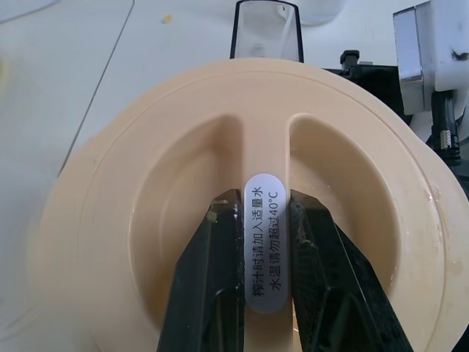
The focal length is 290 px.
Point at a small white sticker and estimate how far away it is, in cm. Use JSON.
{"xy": [266, 245], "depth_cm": 8.4}
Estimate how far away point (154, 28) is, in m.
0.332
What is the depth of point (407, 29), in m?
0.129
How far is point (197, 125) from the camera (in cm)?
10.4
